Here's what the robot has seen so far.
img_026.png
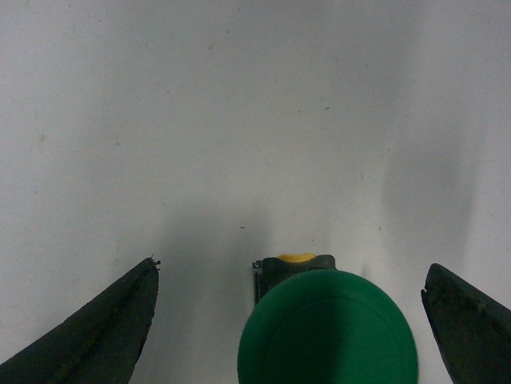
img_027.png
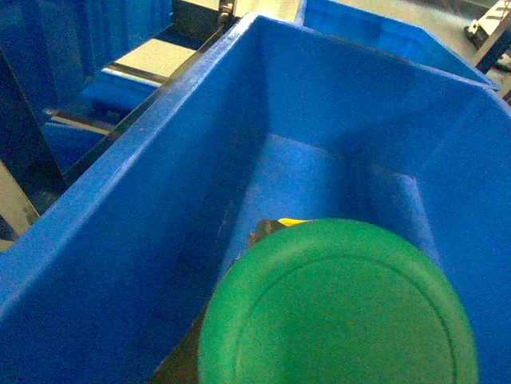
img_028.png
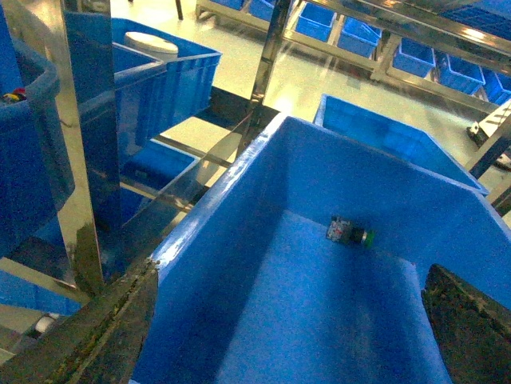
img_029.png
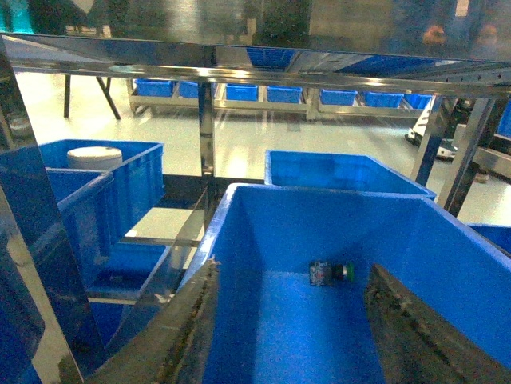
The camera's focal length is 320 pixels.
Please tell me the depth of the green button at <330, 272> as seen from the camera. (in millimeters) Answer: Around 579 mm.
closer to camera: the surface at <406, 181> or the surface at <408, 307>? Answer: I'd say the surface at <408, 307>.
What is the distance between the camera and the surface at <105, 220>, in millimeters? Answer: Depth: 599 mm.
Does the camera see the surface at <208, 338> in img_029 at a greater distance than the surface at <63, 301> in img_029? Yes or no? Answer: no
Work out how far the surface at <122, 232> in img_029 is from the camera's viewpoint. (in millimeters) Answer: Somewhere near 689 mm.
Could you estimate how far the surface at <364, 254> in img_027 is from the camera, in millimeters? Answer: Close to 70 mm.
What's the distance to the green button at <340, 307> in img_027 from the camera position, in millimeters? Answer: About 68 mm.
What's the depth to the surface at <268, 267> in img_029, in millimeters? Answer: It's 606 mm away.
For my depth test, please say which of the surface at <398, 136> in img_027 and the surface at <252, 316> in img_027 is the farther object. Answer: The surface at <398, 136> in img_027 is the farther one.
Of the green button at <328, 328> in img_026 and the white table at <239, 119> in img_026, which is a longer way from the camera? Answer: The white table is the more distant one.
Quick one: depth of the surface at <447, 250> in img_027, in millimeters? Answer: Around 410 mm.
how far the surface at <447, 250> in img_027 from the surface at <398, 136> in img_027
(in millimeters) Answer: Somewhere around 189 mm.
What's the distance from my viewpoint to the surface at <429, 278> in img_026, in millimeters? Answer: Approximately 97 mm.
